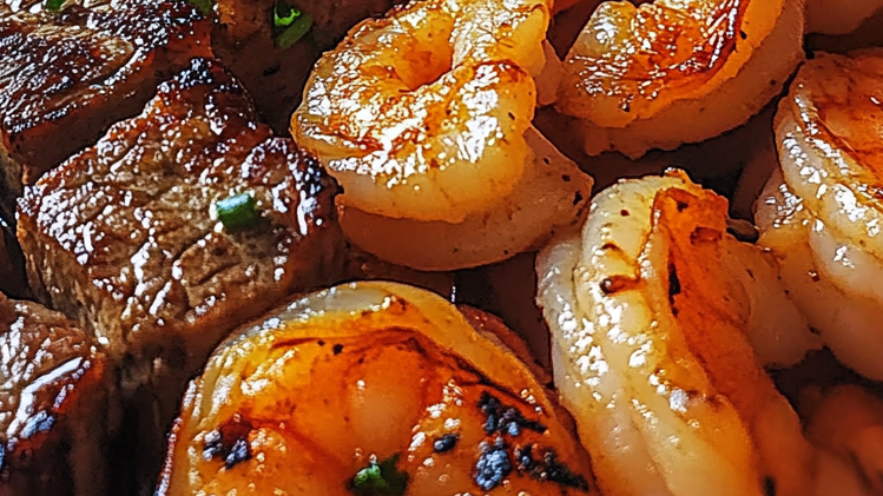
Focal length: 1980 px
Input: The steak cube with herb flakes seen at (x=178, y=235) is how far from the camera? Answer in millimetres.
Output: 214
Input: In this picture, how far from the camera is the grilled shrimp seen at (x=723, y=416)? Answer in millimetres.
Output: 196
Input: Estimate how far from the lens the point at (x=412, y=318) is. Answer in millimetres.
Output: 203
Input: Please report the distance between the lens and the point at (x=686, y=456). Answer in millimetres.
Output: 194
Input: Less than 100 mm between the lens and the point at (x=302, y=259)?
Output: Nope
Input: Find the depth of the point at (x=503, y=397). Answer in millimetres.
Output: 200
